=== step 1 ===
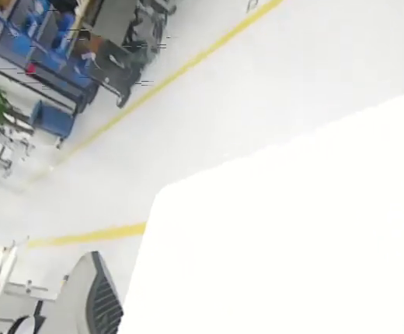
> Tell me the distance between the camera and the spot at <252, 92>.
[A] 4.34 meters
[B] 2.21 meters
B
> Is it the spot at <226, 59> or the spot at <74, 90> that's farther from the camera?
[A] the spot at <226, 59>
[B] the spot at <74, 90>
B
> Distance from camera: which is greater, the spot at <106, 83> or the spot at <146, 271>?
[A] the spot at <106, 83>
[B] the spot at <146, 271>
A
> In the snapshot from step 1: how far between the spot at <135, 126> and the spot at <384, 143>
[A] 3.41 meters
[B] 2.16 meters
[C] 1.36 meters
A
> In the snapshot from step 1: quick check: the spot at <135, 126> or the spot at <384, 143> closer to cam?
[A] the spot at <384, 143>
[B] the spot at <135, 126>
A
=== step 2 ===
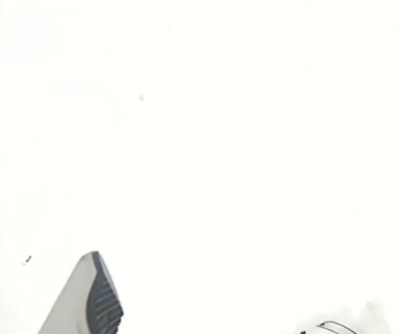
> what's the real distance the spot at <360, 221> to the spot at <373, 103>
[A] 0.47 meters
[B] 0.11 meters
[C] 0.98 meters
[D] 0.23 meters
B
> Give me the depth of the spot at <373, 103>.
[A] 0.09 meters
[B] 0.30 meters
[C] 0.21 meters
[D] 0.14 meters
B
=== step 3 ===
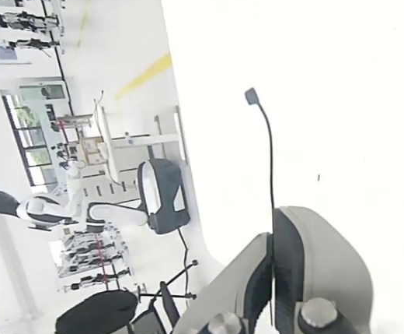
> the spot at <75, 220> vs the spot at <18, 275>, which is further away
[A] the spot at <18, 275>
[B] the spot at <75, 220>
A
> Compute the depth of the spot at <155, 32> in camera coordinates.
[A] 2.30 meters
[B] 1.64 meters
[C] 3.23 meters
C
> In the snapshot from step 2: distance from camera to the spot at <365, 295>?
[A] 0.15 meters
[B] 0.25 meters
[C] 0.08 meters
B
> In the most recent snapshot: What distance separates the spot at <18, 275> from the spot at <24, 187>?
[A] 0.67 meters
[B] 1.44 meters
B
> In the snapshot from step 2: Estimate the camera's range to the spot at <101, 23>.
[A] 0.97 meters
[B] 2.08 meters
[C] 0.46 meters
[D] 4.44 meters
C
